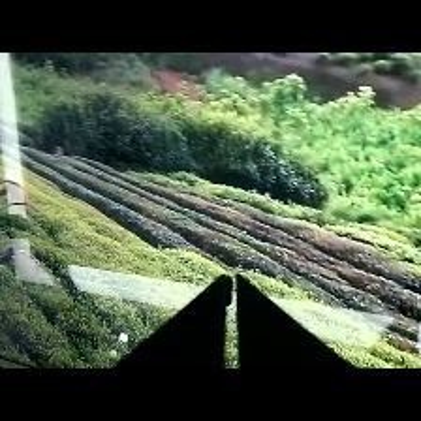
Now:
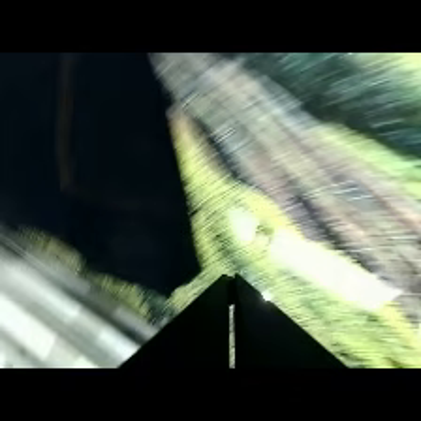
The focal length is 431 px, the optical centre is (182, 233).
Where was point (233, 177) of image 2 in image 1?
[152, 243]
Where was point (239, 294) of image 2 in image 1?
on the gripper
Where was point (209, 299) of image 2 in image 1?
on the gripper
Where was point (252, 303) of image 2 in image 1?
on the gripper
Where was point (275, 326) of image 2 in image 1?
on the gripper
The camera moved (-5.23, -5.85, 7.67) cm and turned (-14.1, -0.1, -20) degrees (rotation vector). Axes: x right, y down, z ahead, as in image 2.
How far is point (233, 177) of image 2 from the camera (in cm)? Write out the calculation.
In image 1: (152, 243)
Lens distortion: small
With the camera's turn undone = (152, 243) rotated by (14.1, 0.1, 20) degrees = (169, 126)
Parallax in x = 169 - 233 = -64 px
Pixels from centre = 169 - 182 = -13 px
Depth = (focal length * move right - pixels from centre * move ahead) / parallax = (431 * (-5.23) - (-13) * 7.67) / (-64) = (-2254.13 - (-99.71)) / (-64) = -2154.42 / (-64) = 33.7 cm
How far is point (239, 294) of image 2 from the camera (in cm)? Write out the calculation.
In image 1: it moves with the camera, so can't triangulate
Depth by eye: about 14.4 cm
